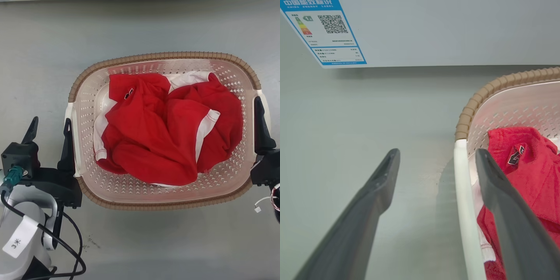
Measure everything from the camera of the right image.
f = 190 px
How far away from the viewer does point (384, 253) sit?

25.9 centimetres.

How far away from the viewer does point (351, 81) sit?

37.4 centimetres.

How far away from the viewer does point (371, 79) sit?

37.3 centimetres.

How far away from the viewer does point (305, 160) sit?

32.1 centimetres.

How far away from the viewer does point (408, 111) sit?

34.3 centimetres.

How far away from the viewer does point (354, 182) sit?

29.8 centimetres.

